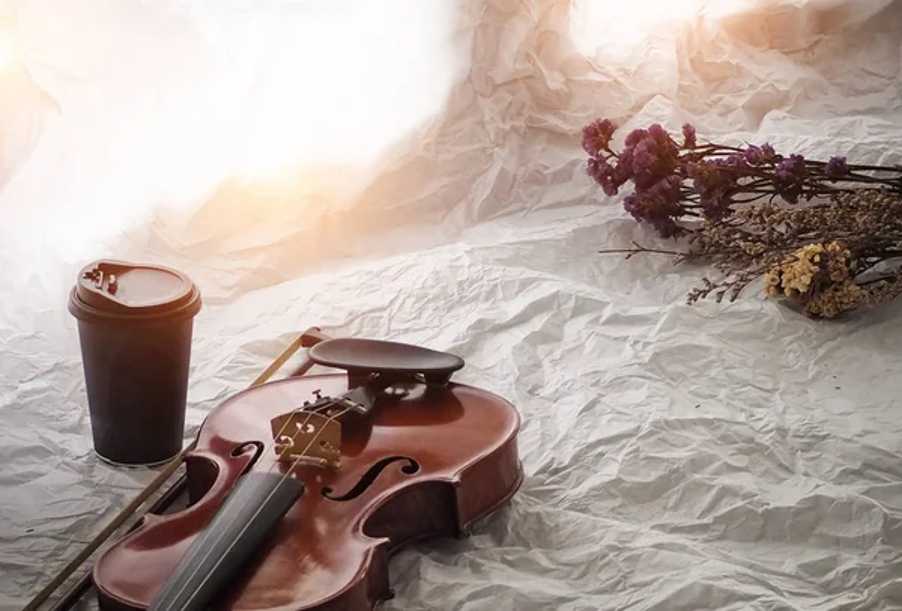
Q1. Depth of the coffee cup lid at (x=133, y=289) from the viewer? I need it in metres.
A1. Looks like 1.150 metres.

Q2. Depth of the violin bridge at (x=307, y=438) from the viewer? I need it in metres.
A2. Looks like 1.062 metres.

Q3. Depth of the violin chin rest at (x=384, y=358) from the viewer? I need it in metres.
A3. Looks like 1.169 metres.

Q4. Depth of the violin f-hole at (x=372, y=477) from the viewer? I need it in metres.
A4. Looks like 1.051 metres.

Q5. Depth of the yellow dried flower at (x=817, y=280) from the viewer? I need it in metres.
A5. Looks like 1.345 metres.

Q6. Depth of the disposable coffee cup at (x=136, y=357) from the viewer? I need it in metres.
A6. Looks like 1.133 metres.

